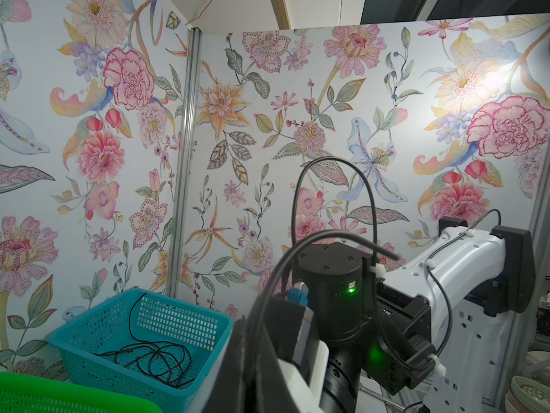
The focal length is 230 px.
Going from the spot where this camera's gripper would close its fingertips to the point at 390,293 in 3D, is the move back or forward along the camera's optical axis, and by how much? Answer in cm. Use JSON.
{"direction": "forward", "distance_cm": 17.9}

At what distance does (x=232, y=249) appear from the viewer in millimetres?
838

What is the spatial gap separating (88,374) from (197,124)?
28.90 inches

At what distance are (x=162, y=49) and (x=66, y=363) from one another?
80.6 cm

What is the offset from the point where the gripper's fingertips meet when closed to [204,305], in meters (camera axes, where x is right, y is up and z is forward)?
(-0.265, -0.306, 0.775)

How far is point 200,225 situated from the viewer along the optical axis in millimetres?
859

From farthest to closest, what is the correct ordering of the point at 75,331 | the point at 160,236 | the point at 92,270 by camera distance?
the point at 160,236
the point at 92,270
the point at 75,331

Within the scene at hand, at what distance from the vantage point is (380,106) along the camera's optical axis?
2.348 ft

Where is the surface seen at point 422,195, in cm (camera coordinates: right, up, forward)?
(41.6, 3.0, 71.3)

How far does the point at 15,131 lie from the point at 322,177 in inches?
28.86

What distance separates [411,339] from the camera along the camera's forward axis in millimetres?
229

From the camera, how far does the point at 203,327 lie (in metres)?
0.64

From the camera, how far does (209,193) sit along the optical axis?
2.766ft

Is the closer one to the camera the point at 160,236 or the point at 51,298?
the point at 51,298

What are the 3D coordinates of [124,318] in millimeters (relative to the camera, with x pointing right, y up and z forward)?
(-445, -307, 640)

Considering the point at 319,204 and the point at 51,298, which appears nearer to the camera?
the point at 51,298

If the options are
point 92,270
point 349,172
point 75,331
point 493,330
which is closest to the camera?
point 493,330

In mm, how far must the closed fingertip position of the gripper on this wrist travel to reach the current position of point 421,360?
192

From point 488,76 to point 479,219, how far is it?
350 millimetres

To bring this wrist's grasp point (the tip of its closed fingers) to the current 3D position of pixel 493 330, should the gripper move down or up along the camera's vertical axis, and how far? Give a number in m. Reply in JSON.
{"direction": "down", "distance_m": 0.120}

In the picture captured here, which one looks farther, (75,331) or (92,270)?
(92,270)

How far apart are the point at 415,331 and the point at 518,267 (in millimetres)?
215

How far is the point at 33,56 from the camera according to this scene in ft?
1.21

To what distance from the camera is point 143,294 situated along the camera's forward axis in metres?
0.67

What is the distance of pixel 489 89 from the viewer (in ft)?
2.18

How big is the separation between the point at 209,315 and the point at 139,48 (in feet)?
2.38

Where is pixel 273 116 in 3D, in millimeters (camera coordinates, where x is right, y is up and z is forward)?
(-10, 283, 779)
